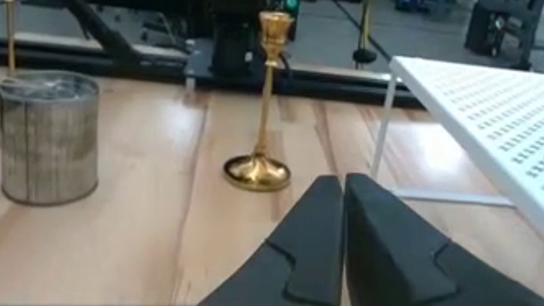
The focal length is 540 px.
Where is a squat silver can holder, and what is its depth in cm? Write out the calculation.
Location: (46, 99)
Opposite edges: (46, 71), (46, 204)
Size in pixels = 204 − 71 = 133 px
Real size ≈ 10.9 cm
Distance = focal length × real size / size in pixels = 540 × 10.9 / 133 = 44.3 cm
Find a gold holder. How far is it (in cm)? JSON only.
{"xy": [255, 173], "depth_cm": 51.0}
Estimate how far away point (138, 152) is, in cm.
54.3
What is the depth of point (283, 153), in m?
0.59
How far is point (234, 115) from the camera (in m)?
0.67
